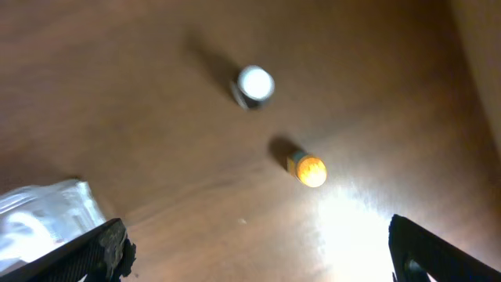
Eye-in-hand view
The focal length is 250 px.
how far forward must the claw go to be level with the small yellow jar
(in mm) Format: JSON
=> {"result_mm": 217}
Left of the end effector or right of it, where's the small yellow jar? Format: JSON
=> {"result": "right"}
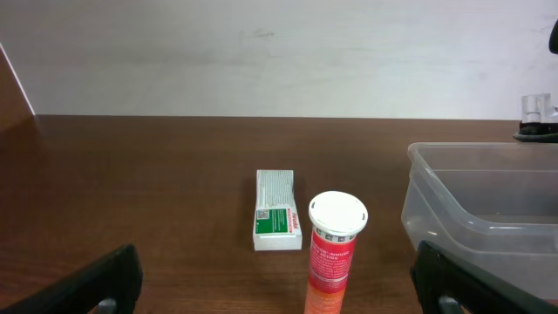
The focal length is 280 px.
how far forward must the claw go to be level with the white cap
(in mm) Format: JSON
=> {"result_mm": 61}
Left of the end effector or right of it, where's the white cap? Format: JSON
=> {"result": "right"}
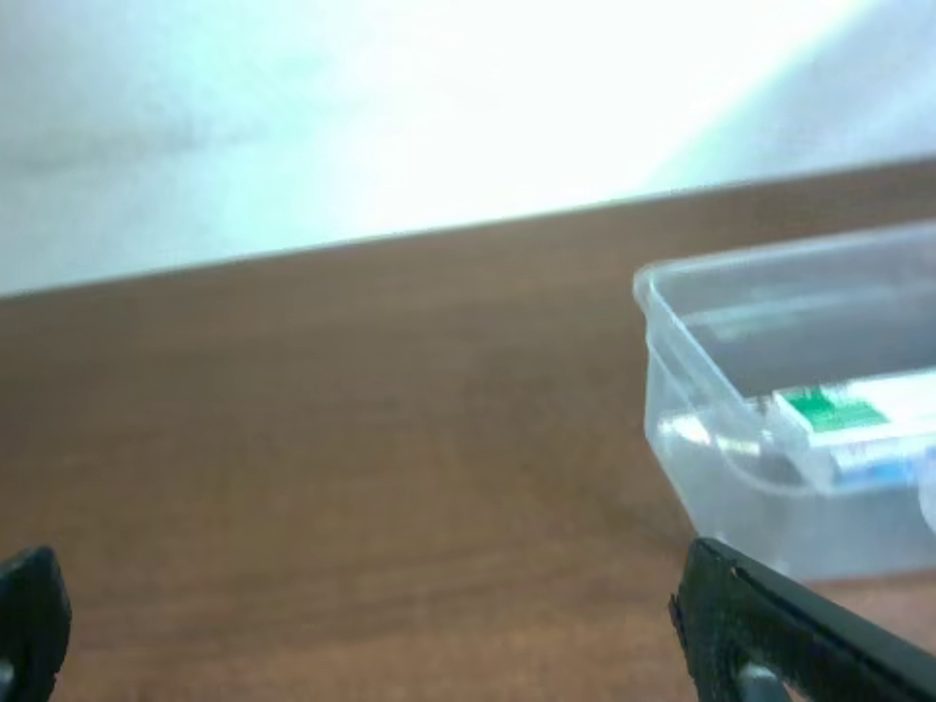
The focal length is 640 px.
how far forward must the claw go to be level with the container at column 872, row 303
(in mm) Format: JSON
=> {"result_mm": 236}
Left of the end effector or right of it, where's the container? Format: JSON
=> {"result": "right"}
